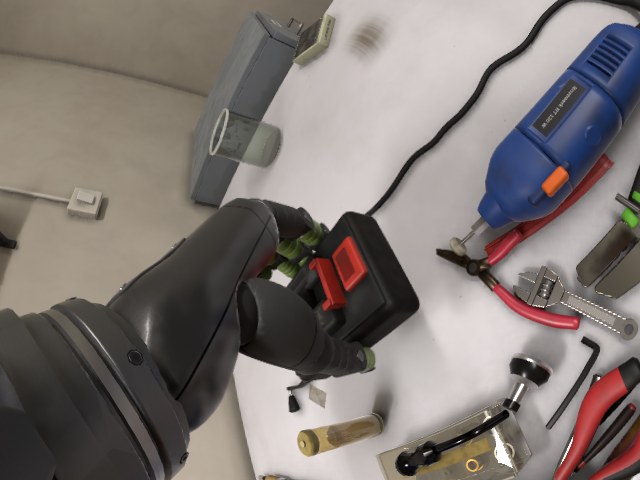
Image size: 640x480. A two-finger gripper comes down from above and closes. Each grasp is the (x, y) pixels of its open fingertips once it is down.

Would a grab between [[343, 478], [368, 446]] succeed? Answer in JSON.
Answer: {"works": false, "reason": "misses"}

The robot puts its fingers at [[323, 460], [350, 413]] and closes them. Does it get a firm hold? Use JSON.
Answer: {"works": true}

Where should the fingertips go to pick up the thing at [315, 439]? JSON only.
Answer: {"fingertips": [[327, 412], [341, 460]]}

